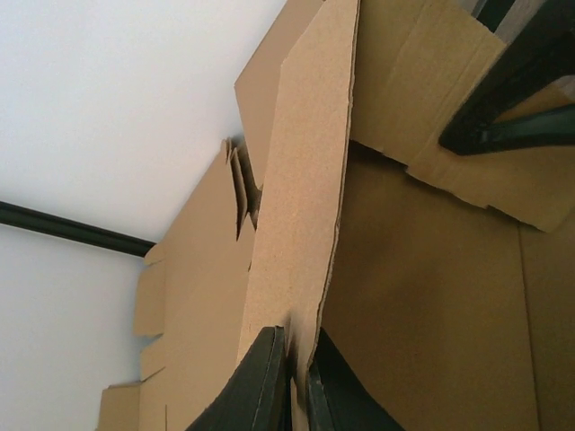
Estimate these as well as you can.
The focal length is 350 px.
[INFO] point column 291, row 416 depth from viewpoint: 2.9 inches.
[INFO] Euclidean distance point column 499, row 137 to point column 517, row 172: 2.1 inches.
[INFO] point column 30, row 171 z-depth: 24.4 inches.
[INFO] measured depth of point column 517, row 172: 6.9 inches.
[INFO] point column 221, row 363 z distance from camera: 17.8 inches.
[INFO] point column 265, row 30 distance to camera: 21.3 inches.
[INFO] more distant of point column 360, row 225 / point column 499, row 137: Point column 360, row 225.
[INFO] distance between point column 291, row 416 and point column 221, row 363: 16.3 inches.
